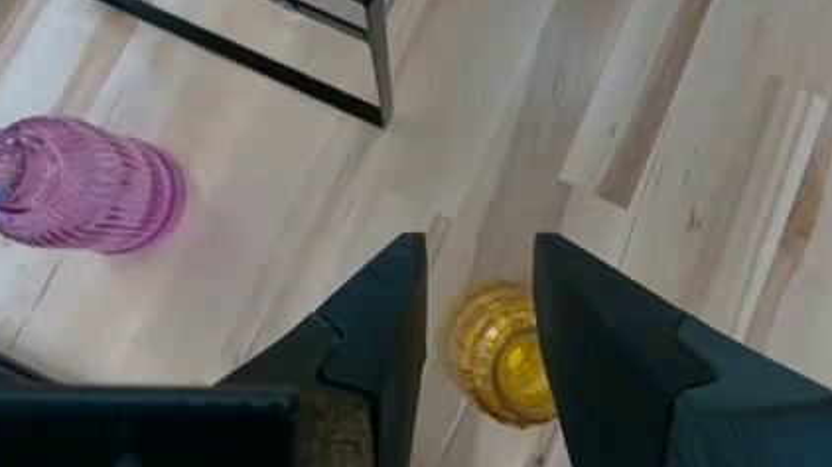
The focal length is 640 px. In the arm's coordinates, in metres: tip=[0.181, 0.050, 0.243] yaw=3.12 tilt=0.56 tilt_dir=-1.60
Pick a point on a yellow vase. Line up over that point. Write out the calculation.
Yellow vase: pixel (493, 339)
Where the gripper would land: (449, 282)
Error right in the image ≈ 0.016 m
Error up in the image ≈ -0.025 m
Image right, in the arm's axes = (cos(yaw), sin(yaw)) = (cos(3.12), sin(3.12)) = (-1.000, 0.022)
Image up, in the arm's axes = (-sin(yaw), cos(yaw)) = (-0.022, -1.000)
Move = error right × image right + error up × image up = 0.016 × (-1.000, 0.022) + (-0.025) × (-0.022, -1.000) = (-0.015, 0.025) m
Target = tip + move = (0.181, 0.050) + (-0.015, 0.025) = (0.166, 0.075) m
Distance to move = √((-0.015)² + 0.025²) = 0.029 m
Lined up before the move (within 0.02 m)? 0.029 ≥ 0.02, so no
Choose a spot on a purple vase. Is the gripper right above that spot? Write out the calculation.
Purple vase: pixel (77, 188)
Where the gripper would land: (449, 282)
Error right in the image ≈ -0.166 m
Error up in the image ≈ 0.040 m
Image right, in the arm's axes = (cos(yaw), sin(yaw)) = (cos(3.12), sin(3.12)) = (-1.000, 0.022)
Image up, in the arm's axes = (-sin(yaw), cos(yaw)) = (-0.022, -1.000)
Move = error right × image right + error up × image up = -0.166 × (-1.000, 0.022) + 0.040 × (-0.022, -1.000) = (0.165, -0.044) m
Target = tip + move = (0.181, 0.050) + (0.165, -0.044) = (0.346, 0.006) m
Distance to move = √(0.165² + (-0.044)²) = 0.171 m
Lined up (within 0.02 m)? 0.171 ≥ 0.02, so no
